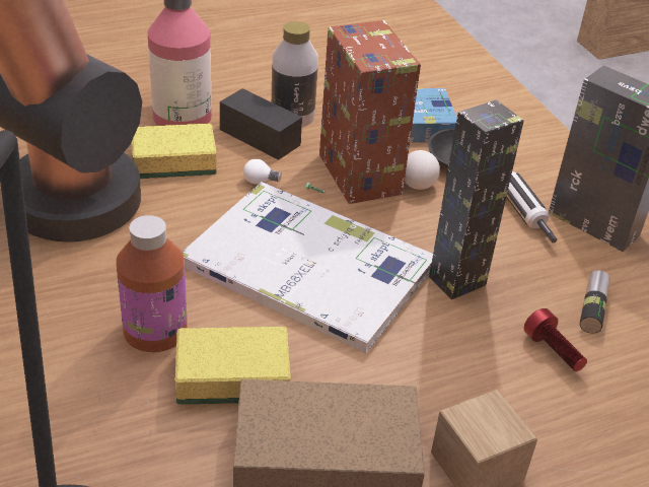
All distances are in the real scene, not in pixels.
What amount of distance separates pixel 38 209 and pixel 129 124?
123 mm

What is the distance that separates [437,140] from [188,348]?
0.44 metres

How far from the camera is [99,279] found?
0.93 m

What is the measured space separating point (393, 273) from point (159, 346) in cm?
23.7

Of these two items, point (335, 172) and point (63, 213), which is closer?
point (63, 213)

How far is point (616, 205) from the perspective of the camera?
987 millimetres

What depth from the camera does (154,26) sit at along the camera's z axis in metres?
1.06

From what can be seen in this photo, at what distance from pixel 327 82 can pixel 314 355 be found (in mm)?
319

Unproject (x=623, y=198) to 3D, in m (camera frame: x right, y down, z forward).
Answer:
(0.301, -0.045, 0.977)

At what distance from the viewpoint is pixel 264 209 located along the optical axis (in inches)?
39.51

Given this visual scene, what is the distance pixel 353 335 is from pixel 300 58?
0.37 meters

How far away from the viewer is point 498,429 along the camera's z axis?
75.0 centimetres

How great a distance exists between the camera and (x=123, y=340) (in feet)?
2.86

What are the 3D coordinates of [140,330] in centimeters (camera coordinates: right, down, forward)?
(-16.1, 7.6, 84.6)

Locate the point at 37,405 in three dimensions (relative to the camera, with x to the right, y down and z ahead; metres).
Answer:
(-0.183, 0.103, 0.618)

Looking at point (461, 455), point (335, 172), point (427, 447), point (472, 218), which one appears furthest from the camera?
point (335, 172)

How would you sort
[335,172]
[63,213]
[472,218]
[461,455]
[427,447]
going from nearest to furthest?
[461,455] → [427,447] → [472,218] → [63,213] → [335,172]

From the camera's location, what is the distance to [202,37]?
42.04 inches

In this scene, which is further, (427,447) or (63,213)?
(63,213)

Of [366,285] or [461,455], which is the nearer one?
[461,455]

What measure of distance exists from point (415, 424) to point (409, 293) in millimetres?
194

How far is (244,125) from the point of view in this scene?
3.617ft

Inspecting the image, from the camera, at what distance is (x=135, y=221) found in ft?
2.66
